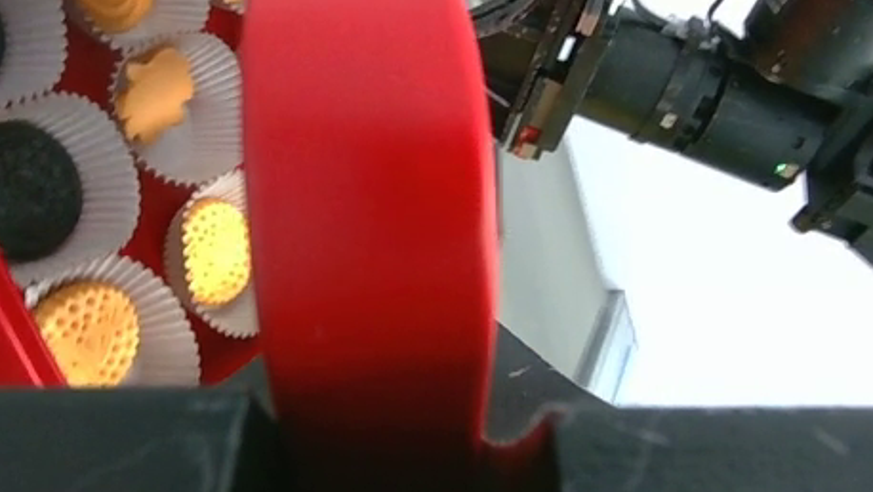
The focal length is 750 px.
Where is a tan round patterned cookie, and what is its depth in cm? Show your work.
Pixel: (212, 225)
Edge pixels: (211, 198), (221, 306)
Size in the image = √((221 − 211)² + (306 − 198)²) = 108 px
Real size ≈ 4.9 cm
Depth = focal length × real size / size in the image = 750 × 4.9 / 108 = 34.0 cm
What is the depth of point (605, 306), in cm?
86.8
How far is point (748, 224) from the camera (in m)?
0.822
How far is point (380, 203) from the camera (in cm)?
5.1
